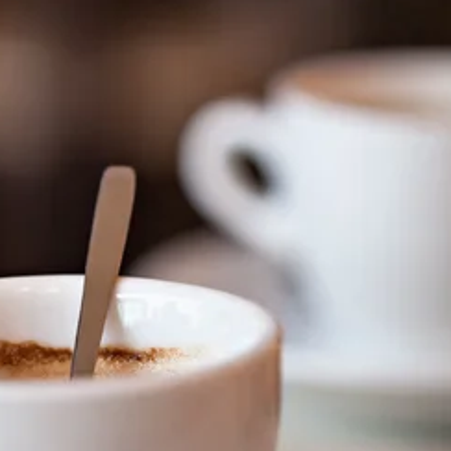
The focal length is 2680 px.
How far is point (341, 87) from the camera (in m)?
0.833
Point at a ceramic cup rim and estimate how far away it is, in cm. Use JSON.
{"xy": [50, 389], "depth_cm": 46.3}
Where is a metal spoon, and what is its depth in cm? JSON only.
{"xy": [102, 263], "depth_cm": 52.4}
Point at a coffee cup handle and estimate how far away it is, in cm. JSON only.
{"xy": [230, 182], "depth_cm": 82.4}
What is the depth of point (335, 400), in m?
0.685
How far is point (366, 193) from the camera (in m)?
0.750
